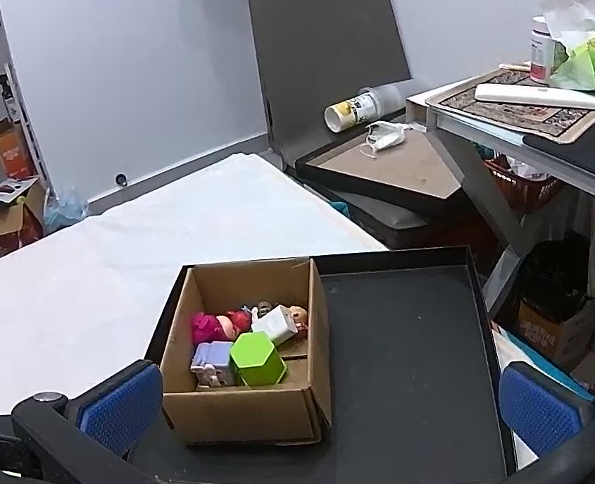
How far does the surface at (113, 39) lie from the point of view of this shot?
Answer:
Estimated at 1680 mm.
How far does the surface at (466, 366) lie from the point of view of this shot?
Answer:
Estimated at 567 mm.
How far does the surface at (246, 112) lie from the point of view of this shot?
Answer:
Estimated at 2086 mm.
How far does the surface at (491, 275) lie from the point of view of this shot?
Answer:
Estimated at 981 mm.
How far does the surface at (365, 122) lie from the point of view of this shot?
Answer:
Estimated at 1185 mm.
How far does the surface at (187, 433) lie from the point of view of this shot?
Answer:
Estimated at 507 mm.
